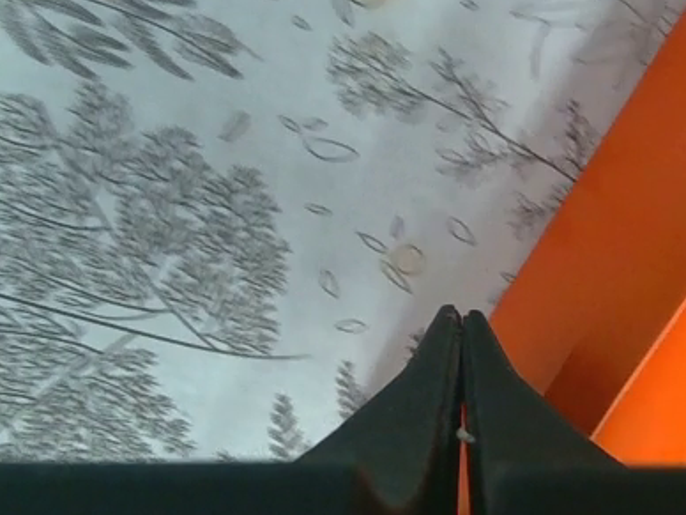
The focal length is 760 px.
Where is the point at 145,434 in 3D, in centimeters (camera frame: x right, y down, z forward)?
(-4.6, 4.2, 19.5)

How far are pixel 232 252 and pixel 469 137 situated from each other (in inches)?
2.36

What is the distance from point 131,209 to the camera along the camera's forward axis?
176 mm

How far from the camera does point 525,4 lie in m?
0.162

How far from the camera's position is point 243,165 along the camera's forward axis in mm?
173

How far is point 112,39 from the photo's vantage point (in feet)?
0.539

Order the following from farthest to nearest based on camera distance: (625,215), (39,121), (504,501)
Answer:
(39,121) > (625,215) > (504,501)

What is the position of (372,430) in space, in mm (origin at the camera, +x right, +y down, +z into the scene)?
(4, 20, 89)

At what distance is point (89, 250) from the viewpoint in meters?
0.180

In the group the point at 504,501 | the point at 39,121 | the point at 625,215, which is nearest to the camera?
the point at 504,501

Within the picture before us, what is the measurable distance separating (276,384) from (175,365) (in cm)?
2.4

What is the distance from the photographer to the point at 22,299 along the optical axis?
18.3 centimetres

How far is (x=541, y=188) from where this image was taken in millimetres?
176

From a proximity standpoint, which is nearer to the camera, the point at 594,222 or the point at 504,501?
the point at 504,501

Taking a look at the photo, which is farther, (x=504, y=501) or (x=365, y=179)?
(x=365, y=179)

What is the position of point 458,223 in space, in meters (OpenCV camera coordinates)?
(0.028, -0.008, 0.178)

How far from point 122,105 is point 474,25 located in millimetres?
77

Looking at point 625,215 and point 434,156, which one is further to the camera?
point 434,156

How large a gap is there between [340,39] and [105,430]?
108 millimetres

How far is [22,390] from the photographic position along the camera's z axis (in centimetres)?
19.1

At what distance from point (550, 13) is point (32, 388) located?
0.146 metres

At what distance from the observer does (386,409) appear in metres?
0.096

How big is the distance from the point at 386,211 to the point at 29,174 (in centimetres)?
7.6
